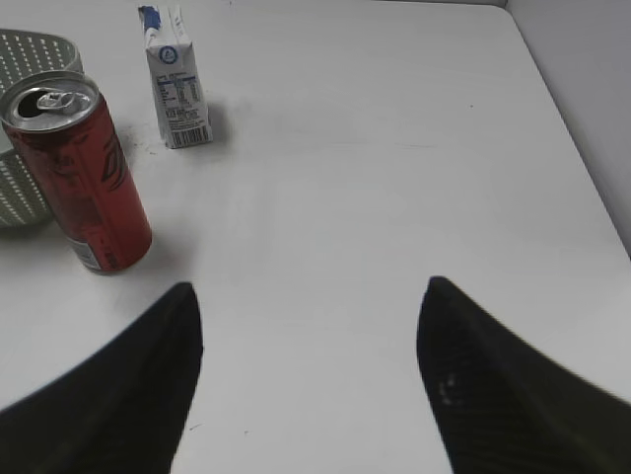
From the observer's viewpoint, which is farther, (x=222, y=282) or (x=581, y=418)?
(x=222, y=282)

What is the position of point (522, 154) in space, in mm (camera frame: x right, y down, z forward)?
(194, -61, 462)

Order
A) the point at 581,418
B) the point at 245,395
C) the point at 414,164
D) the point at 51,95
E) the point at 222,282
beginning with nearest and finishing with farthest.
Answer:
the point at 581,418 → the point at 51,95 → the point at 245,395 → the point at 222,282 → the point at 414,164

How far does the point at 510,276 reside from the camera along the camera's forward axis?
1.236 ft

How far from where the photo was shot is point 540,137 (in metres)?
0.477

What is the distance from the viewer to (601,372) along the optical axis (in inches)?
13.07

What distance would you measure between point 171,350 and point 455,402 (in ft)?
0.191

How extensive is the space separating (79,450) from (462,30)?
625 mm

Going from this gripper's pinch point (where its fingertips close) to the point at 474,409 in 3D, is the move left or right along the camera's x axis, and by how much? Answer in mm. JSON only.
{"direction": "right", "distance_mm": 30}

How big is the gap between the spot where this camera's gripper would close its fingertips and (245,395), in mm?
217

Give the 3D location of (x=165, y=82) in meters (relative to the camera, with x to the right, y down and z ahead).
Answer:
(-0.123, -0.110, 0.391)

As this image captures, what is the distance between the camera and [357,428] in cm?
30.4

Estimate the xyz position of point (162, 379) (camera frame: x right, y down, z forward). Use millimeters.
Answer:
(-30, 31, 93)

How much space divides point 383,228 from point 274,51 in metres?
0.268

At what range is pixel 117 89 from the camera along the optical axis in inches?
19.58

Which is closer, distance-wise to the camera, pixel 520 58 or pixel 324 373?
pixel 324 373

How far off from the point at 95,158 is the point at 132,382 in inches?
9.49

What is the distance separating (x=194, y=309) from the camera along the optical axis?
0.113m

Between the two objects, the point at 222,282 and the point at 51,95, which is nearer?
the point at 51,95

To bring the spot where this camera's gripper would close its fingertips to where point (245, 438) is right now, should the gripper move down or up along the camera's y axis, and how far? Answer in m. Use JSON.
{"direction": "down", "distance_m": 0.109}

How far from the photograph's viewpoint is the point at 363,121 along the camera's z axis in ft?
1.583

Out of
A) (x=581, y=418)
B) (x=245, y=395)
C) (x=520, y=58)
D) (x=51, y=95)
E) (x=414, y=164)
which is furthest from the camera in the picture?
(x=520, y=58)

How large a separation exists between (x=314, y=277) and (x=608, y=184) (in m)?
0.287

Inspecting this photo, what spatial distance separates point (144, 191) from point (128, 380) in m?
0.361

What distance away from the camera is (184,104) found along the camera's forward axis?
412mm

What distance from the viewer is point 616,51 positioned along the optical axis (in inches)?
17.11

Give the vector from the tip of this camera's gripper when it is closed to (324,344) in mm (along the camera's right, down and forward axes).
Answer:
(6, 61, 216)
